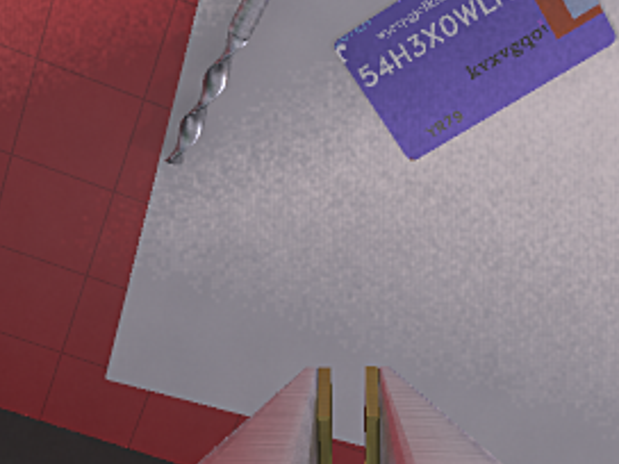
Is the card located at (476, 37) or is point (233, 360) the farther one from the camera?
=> point (233, 360)
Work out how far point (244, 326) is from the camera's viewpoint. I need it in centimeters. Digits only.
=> 39.7
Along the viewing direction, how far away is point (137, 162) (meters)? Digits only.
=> 0.367
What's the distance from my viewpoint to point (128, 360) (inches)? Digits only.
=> 16.0
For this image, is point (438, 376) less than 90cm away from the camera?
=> Yes.
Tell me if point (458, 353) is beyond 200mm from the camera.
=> Yes.
